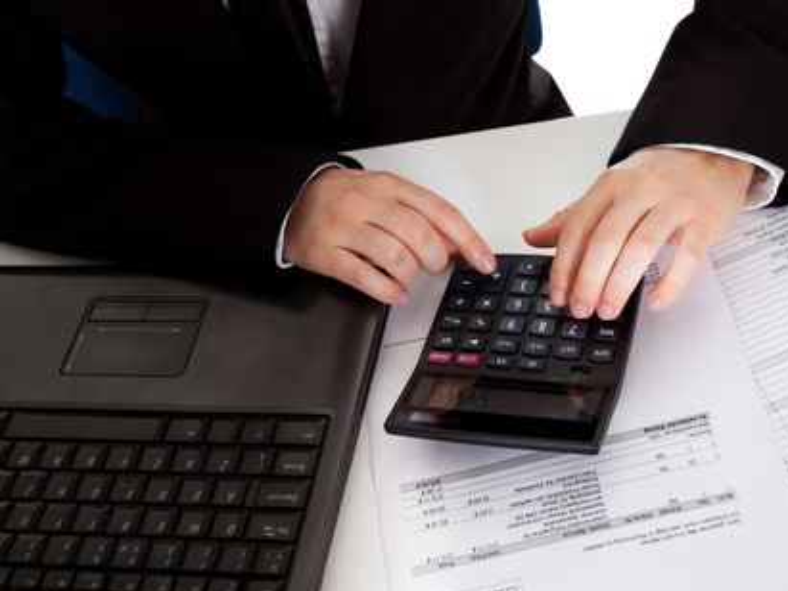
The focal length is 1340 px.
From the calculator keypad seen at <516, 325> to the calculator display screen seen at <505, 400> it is 4.9 centimetres.
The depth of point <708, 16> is 81.8 centimetres.
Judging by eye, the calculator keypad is 71.3 centimetres from the camera.
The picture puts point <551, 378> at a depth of 68.3 centimetres.
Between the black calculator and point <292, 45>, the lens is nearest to the black calculator.
